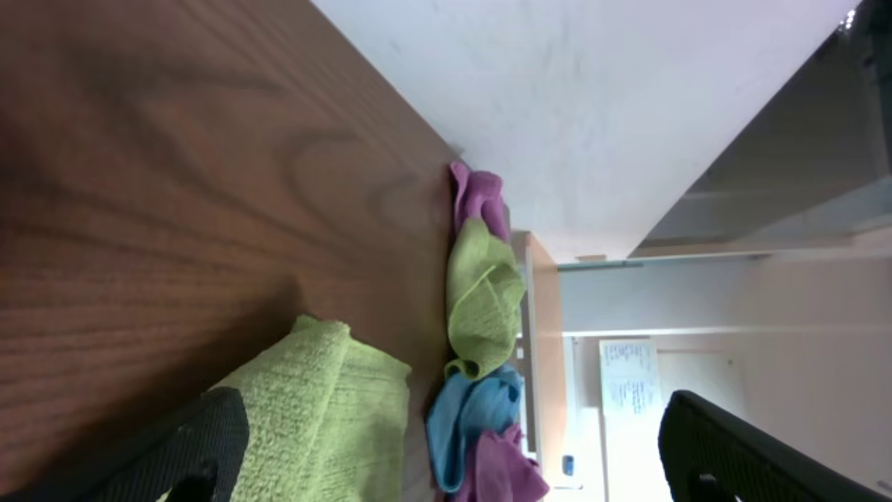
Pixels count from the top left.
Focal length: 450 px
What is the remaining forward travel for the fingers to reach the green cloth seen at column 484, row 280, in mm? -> 378
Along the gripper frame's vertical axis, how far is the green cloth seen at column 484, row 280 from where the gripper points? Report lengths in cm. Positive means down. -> 18.4
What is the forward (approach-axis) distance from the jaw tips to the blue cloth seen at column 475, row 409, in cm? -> 30.4
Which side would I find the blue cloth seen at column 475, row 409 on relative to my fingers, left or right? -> right
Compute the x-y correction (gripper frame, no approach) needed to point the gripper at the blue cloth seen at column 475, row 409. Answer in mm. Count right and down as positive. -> [30, 306]
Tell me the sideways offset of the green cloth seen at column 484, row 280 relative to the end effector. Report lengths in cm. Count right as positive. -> 4.0
